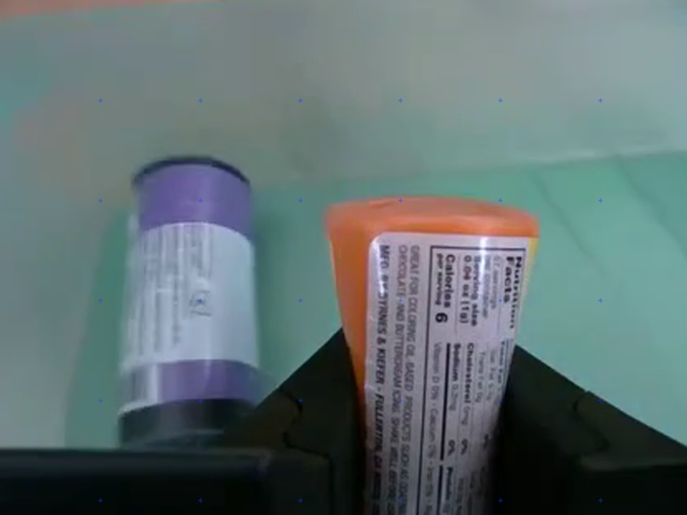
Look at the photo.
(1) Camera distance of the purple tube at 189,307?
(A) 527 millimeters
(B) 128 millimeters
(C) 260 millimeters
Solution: B
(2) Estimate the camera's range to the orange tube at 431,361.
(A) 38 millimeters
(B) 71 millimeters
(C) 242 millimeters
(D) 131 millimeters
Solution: B
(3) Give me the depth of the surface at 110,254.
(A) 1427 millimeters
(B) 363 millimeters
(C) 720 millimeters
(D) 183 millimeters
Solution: D
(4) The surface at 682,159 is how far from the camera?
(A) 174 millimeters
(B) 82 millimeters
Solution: A
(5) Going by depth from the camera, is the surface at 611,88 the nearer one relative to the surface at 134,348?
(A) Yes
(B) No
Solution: B
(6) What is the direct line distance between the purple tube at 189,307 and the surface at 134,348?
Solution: 16 millimeters
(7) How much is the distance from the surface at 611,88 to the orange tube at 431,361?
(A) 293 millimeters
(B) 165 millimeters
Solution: B
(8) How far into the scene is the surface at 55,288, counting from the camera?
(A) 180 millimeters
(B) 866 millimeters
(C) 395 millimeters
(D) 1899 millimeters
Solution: A
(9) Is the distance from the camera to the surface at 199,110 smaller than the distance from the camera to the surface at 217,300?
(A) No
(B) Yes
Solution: A
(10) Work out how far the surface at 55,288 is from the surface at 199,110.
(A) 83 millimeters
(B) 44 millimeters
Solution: A
